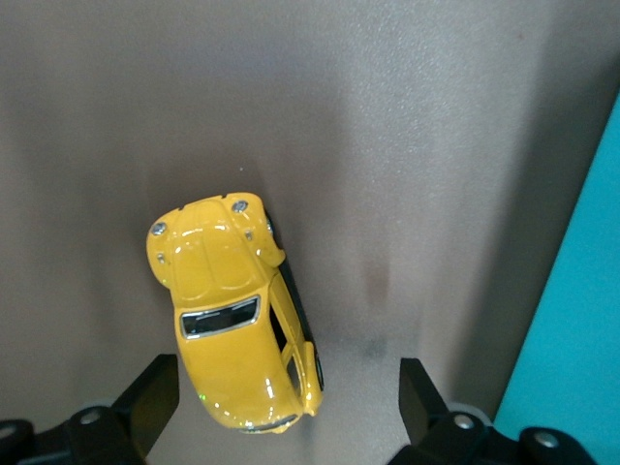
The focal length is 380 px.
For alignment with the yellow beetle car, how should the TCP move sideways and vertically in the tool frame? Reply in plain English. Approximately 1.4 cm left and 3.0 cm up.
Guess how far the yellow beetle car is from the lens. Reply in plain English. 13.3 cm or so.
